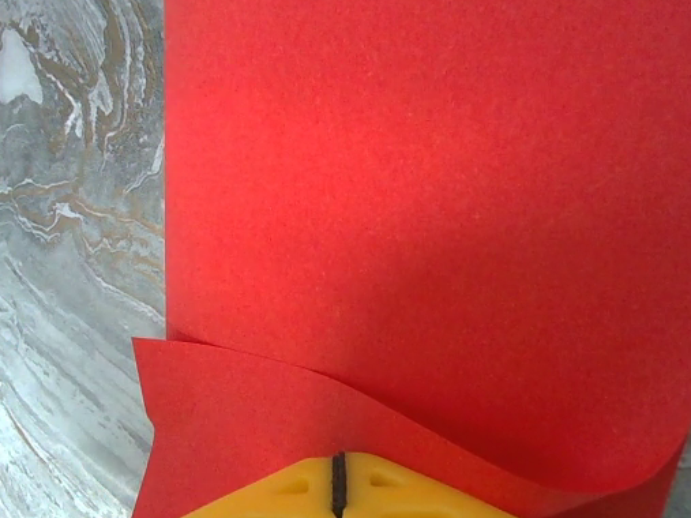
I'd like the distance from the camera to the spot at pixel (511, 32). 2.7 in
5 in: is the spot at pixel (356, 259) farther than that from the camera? No
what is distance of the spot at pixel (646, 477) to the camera 2.7 in
